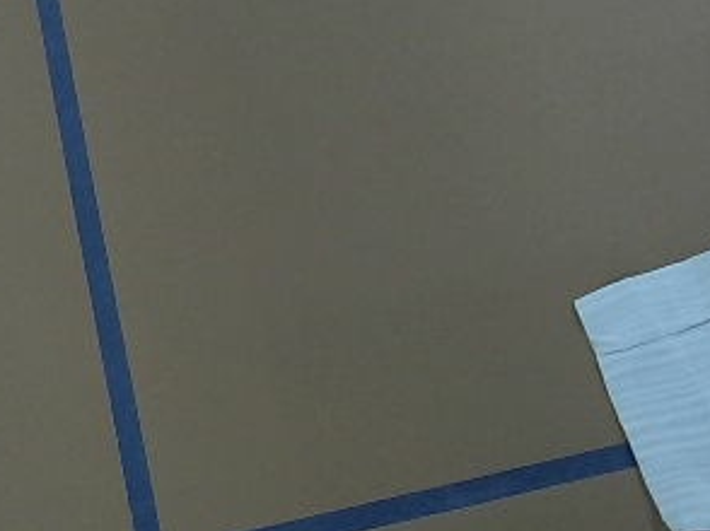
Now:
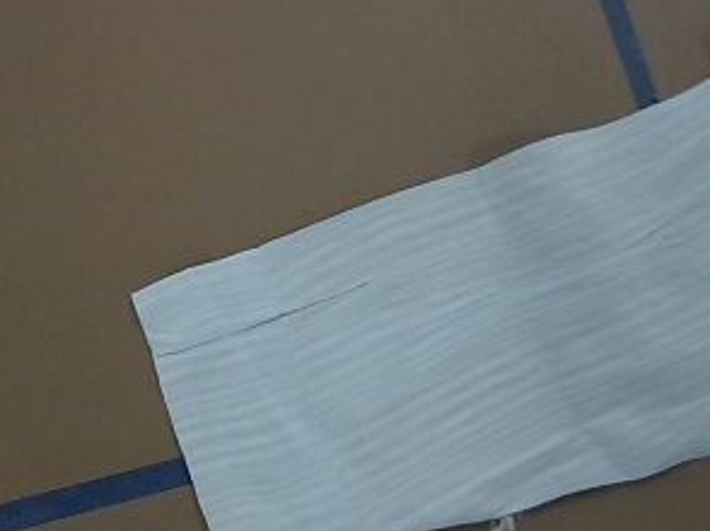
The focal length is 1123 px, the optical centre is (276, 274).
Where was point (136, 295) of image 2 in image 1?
[579, 302]
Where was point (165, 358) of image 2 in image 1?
[609, 356]
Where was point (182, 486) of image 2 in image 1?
[627, 468]
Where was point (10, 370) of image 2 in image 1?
[477, 364]
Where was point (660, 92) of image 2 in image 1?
out of view
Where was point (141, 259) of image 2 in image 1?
[581, 270]
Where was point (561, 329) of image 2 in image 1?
out of view
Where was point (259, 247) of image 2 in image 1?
[685, 260]
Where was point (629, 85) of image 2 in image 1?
out of view
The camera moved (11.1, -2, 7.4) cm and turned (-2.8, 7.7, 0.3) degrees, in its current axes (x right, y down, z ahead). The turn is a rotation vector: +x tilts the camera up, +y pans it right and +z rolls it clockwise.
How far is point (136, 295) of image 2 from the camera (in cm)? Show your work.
Match in image 1: (579, 302)
Lens distortion: small
With the camera's turn undone = (579, 302) rotated by (2.8, -7.7, -0.3) degrees = (422, 246)
Shift in x = 422 - 136 = 286 px
Pixels from centre = 422 - 276 = 146 px
Depth = (focal length × move right - pixels from centre × move ahead) / shift = (1123 × 11.1 - 146 × 7.4) / 286 = (12465.3 - 1080.4) / 286 = 11384.9 / 286 = 39.8 cm
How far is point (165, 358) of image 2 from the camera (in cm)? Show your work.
Match in image 1: (609, 356)
Lens distortion: small
With the camera's turn undone = (609, 356) rotated by (2.8, -7.7, -0.3) degrees = (450, 298)
Shift in x = 450 - 165 = 285 px
Pixels from centre = 450 - 276 = 174 px
Depth = (focal length × move right - pixels from centre × move ahead) / shift = (1123 × 11.1 - 174 × 7.4) / 285 = (12465.3 - 1287.6) / 285 = 11177.7 / 285 = 39.2 cm
